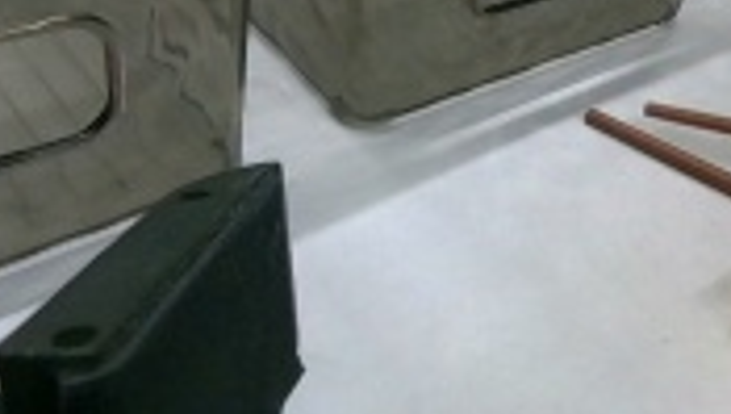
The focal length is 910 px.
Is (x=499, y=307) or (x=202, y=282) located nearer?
(x=202, y=282)

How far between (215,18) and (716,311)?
143mm

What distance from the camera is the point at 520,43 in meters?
0.276

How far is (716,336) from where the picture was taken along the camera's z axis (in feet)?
0.730

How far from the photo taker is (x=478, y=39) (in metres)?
0.263

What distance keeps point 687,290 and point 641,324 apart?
0.79 inches

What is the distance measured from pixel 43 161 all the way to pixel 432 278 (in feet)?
0.293

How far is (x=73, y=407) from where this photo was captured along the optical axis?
0.068 metres

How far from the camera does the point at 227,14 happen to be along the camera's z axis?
203 mm

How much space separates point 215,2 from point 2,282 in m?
0.076

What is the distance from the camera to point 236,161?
240 mm

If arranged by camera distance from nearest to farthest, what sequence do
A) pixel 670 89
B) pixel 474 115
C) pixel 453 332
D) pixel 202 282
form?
pixel 202 282, pixel 453 332, pixel 474 115, pixel 670 89

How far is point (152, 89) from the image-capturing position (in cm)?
20.5

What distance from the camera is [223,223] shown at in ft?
0.286

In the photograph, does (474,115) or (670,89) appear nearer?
(474,115)

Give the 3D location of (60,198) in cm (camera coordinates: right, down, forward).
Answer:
(-6.3, -0.2, 21.2)

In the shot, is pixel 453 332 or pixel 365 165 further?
pixel 365 165

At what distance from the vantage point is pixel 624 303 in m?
0.228

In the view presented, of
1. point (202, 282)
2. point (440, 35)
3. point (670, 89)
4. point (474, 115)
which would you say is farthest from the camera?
point (670, 89)

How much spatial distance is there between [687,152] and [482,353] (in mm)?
108

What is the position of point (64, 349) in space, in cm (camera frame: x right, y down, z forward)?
(-2.1, 1.0, 7.2)

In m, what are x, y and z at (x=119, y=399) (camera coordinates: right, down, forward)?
(-0.016, 0.013, 0.069)
